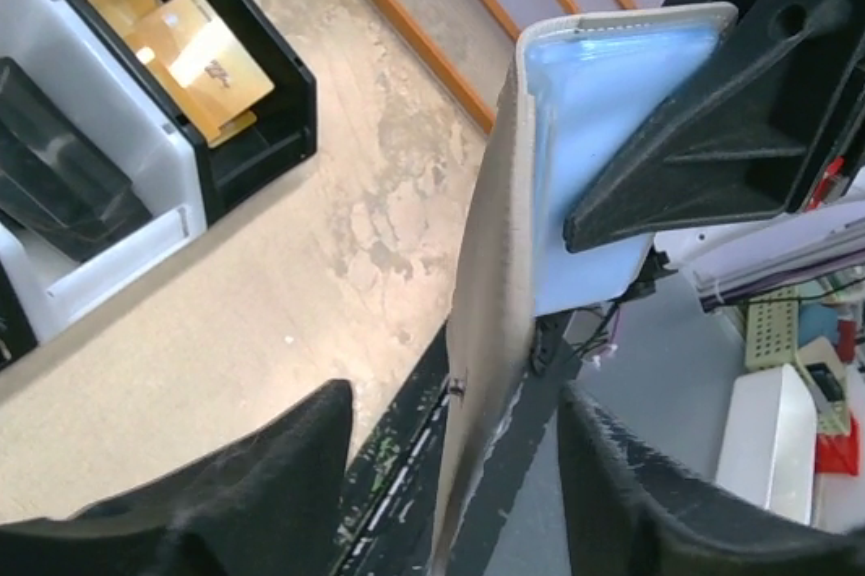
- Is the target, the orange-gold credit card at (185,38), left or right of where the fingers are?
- Left
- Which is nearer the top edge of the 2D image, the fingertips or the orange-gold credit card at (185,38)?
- The orange-gold credit card at (185,38)
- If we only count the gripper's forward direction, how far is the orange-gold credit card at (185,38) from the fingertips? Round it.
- 0.35 meters
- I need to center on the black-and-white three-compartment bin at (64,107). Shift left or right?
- Left
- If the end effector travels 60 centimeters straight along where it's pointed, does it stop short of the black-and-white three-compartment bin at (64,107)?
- No
